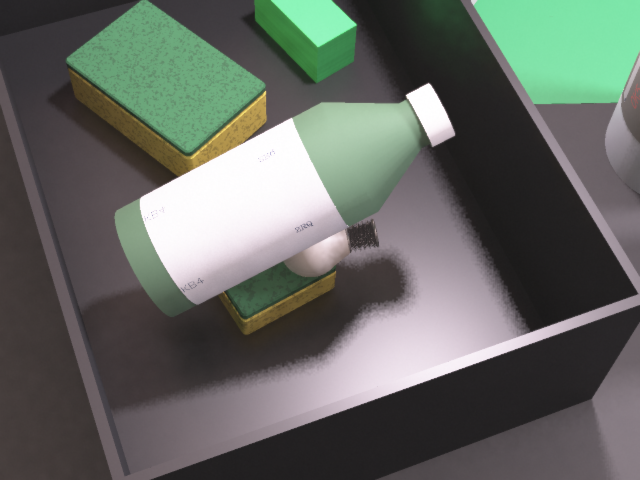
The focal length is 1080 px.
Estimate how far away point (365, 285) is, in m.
0.639
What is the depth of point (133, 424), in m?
0.591
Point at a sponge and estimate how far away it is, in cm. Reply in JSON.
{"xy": [167, 89], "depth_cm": 66.3}
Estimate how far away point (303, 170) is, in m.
0.530
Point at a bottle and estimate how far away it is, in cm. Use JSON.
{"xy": [274, 196], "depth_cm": 53.2}
